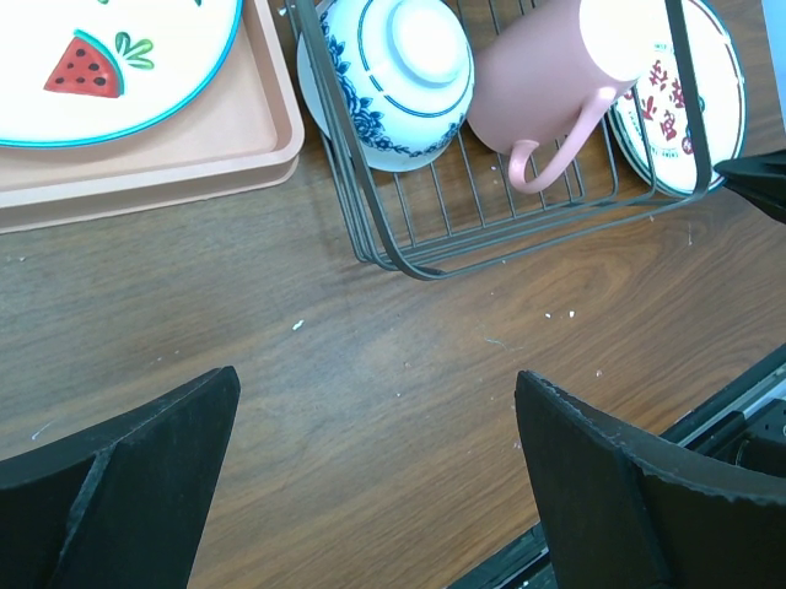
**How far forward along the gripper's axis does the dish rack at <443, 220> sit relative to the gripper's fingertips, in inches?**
8.0 in

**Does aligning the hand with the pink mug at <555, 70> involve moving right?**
Yes

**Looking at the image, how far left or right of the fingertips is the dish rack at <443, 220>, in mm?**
42 mm right

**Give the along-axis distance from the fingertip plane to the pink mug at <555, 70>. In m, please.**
0.199 m

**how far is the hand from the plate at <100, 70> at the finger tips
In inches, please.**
8.6 in

